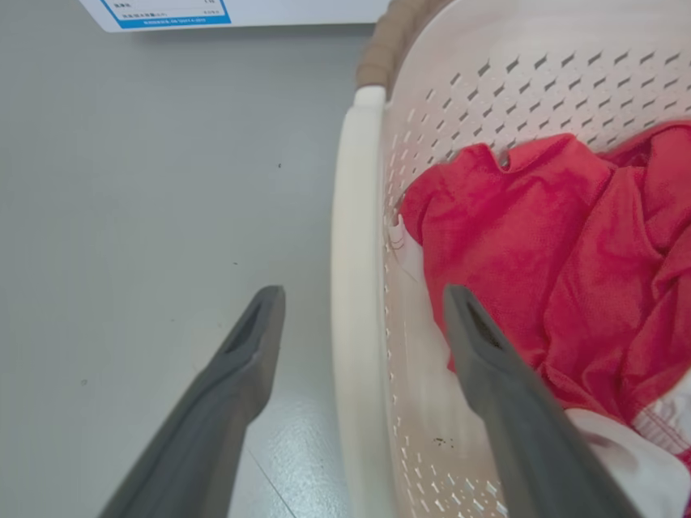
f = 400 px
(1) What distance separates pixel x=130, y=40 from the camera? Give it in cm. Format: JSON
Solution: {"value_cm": 26.1}
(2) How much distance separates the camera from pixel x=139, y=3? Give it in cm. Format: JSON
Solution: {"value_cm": 22.9}
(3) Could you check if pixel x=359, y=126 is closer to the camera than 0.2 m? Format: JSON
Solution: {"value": true}
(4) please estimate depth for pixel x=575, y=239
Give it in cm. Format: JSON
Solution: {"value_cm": 21.0}
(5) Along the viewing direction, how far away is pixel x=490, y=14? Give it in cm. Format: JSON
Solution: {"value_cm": 13.2}
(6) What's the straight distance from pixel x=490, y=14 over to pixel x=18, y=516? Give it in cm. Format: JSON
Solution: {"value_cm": 34.2}
